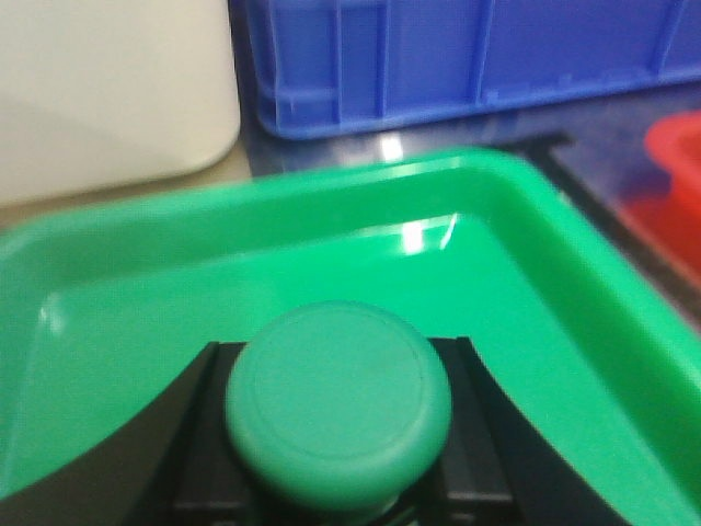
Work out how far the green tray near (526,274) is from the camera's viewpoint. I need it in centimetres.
About 25.0 centimetres.
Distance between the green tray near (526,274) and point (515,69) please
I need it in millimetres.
About 174 millimetres.
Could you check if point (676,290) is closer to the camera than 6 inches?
No.
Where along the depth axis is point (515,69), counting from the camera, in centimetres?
About 36.2 centimetres.
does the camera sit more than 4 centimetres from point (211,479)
Yes.
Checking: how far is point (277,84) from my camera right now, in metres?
About 0.329 metres.
